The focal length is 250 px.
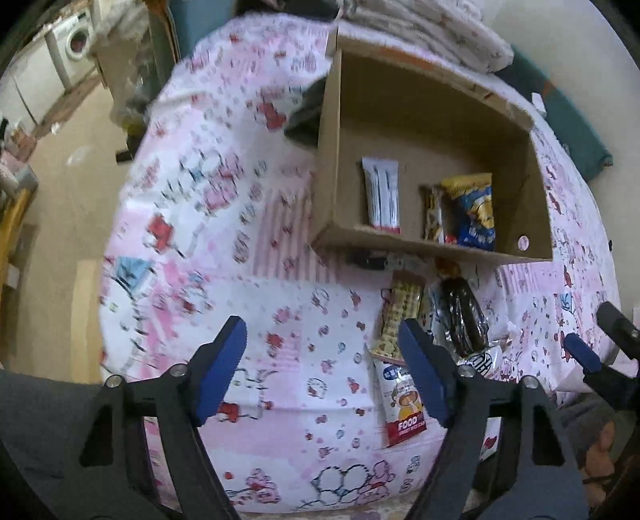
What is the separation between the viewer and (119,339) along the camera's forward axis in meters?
0.166

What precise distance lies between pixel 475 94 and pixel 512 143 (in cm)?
15.7

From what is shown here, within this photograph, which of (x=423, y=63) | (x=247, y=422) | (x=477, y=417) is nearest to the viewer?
(x=477, y=417)

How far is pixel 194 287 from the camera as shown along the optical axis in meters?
0.202

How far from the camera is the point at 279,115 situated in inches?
11.79

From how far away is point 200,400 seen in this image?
0.197 ft

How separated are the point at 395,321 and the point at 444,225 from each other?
0.458ft

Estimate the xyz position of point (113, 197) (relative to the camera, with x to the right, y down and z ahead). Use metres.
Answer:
(-0.769, -0.217, 0.651)

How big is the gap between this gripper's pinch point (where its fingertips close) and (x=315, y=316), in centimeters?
9.1

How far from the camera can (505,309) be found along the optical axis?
0.259m

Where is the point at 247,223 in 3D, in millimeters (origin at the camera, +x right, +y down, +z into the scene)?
(-73, -32, 235)

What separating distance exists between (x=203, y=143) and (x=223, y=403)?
0.956ft

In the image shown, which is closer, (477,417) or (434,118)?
(477,417)

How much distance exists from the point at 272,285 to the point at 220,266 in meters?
0.052

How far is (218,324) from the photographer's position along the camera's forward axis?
0.650ft

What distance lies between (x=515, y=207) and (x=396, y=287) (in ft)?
0.728

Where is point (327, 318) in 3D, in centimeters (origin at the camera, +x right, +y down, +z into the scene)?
(0.6, 5.7, 22.1)

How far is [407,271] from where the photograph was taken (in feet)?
0.821

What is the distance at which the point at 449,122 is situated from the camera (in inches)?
10.01

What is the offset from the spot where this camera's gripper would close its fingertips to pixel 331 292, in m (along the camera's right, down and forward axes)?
(0.010, -0.001, 0.100)

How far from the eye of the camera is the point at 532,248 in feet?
0.765

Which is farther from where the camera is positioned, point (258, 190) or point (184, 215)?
point (258, 190)

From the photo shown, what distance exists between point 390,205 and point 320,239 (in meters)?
0.101

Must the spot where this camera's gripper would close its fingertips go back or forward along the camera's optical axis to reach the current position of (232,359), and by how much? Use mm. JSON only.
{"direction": "back", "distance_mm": 39}

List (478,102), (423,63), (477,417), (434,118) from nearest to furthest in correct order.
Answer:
(477,417) → (478,102) → (434,118) → (423,63)

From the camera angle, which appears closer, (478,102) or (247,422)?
(247,422)

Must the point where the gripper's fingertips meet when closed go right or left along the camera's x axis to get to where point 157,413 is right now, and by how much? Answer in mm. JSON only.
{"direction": "left", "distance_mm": 47}
